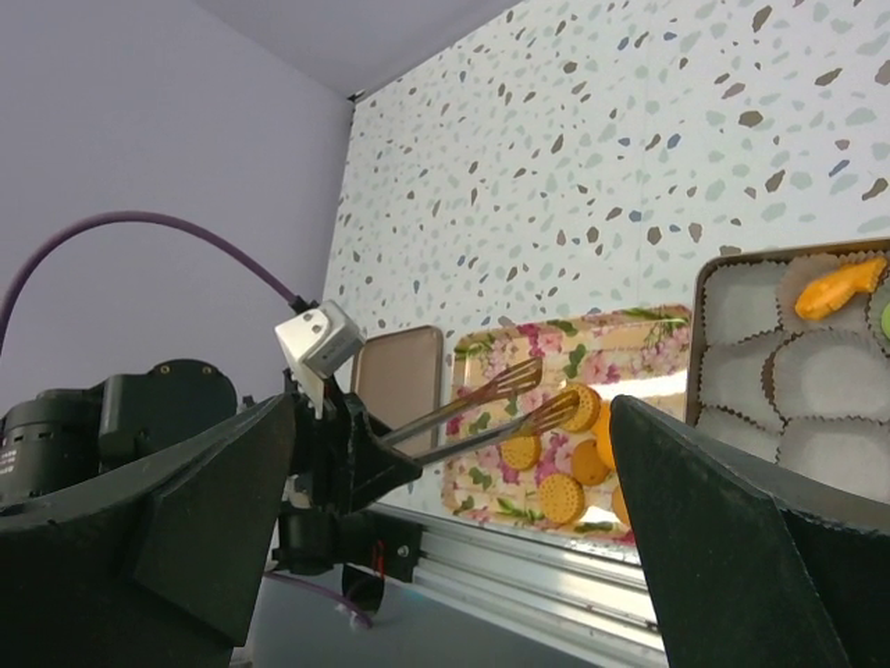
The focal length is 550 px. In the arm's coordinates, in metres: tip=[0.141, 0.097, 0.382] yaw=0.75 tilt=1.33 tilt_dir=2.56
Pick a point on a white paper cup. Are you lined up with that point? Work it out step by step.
White paper cup: at (839, 452)
Where the gripper would land if lowered vertically: (815, 491)
Gap right in the image ≈ 0.023 m
Gap up in the image ≈ 0.023 m
Image right, in the arm's axes = (cos(yaw), sin(yaw)) = (cos(0.75), sin(0.75)) = (0.732, 0.682)
Image up, in the arm's axes = (-sin(yaw), cos(yaw)) = (-0.682, 0.732)
Move = gap right * image right + gap up * image up = 0.023 * (0.732, 0.682) + 0.023 * (-0.682, 0.732) = (0.001, 0.033) m
New position = tip + move = (0.141, 0.097) + (0.001, 0.033) = (0.142, 0.130) m
Length of the move = sqrt(0.001^2 + 0.033^2) = 0.033 m
Lined up (within 0.02 m)? 0.033 >= 0.02, so no
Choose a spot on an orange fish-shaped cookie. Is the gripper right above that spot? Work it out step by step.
Orange fish-shaped cookie: at (826, 295)
Where the gripper would land if lowered vertically: (815, 491)
Gap right in the image ≈ 0.041 m
Gap up in the image ≈ 0.133 m
Image right, in the arm's axes = (cos(yaw), sin(yaw)) = (cos(0.75), sin(0.75)) = (0.732, 0.682)
Image up, in the arm's axes = (-sin(yaw), cos(yaw)) = (-0.682, 0.732)
Move = gap right * image right + gap up * image up = 0.041 * (0.732, 0.682) + 0.133 * (-0.682, 0.732) = (-0.061, 0.125) m
New position = tip + move = (0.141, 0.097) + (-0.061, 0.125) = (0.080, 0.222) m
Length of the move = sqrt((-0.061)^2 + 0.125^2) = 0.139 m
Lined up (within 0.02 m)? 0.139 >= 0.02, so no
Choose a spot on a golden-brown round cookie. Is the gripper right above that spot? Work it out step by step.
Golden-brown round cookie: at (520, 452)
Where the gripper would land if lowered vertically: (815, 491)
Gap right in the image ≈ -0.256 m
Gap up in the image ≈ 0.055 m
Image right, in the arm's axes = (cos(yaw), sin(yaw)) = (cos(0.75), sin(0.75)) = (0.732, 0.682)
Image up, in the arm's axes = (-sin(yaw), cos(yaw)) = (-0.682, 0.732)
Move = gap right * image right + gap up * image up = -0.256 * (0.732, 0.682) + 0.055 * (-0.682, 0.732) = (-0.225, -0.134) m
New position = tip + move = (0.141, 0.097) + (-0.225, -0.134) = (-0.084, -0.037) m
Length of the move = sqrt((-0.225)^2 + (-0.134)^2) = 0.262 m
Lined up (within 0.02 m)? 0.262 >= 0.02, so no
